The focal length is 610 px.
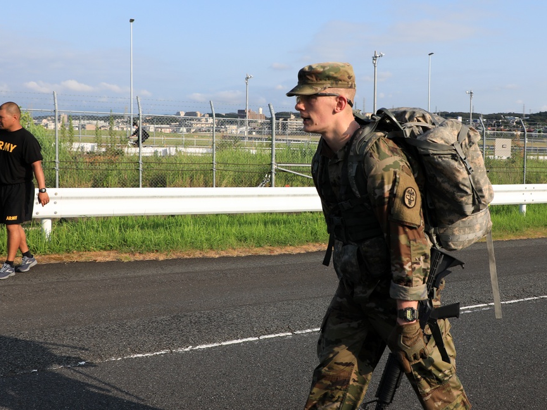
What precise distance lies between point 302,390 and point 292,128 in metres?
11.0

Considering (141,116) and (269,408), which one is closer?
(269,408)

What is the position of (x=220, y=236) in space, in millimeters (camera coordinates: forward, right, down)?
(9359, -815, 487)

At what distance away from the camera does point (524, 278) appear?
7.53 m

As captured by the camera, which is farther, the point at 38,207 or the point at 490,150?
the point at 490,150

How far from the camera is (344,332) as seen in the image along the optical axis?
283 centimetres

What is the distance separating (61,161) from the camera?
515 inches

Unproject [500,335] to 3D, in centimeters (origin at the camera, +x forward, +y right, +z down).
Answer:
(535, 197, 113)

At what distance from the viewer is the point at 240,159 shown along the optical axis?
15.5 metres

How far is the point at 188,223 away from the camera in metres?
10.0

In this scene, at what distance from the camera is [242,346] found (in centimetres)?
488

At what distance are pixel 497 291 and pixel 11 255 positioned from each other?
5831 mm

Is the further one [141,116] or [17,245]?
[141,116]

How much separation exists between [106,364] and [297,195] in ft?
22.3

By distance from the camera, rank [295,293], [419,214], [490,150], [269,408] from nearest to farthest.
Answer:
[419,214]
[269,408]
[295,293]
[490,150]

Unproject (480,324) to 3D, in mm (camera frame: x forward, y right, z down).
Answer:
(5627, 1898, 1098)

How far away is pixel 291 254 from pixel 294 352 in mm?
4219

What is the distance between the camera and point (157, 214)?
9623 millimetres

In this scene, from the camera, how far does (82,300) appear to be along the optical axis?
6.16 metres

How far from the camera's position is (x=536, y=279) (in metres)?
7.48

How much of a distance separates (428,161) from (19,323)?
13.8 ft

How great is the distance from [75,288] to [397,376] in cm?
468

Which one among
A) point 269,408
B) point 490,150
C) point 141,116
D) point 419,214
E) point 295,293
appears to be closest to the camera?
point 419,214
